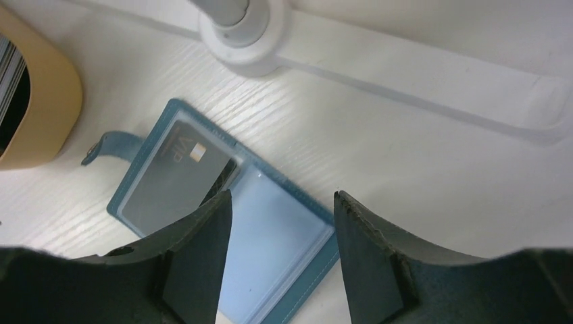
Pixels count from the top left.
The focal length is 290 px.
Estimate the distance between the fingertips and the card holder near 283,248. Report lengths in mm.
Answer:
About 66 millimetres.
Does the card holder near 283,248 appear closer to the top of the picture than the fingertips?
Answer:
No.
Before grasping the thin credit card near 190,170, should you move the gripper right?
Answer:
No.
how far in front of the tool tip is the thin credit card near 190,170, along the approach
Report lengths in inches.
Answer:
About 1.7 inches.
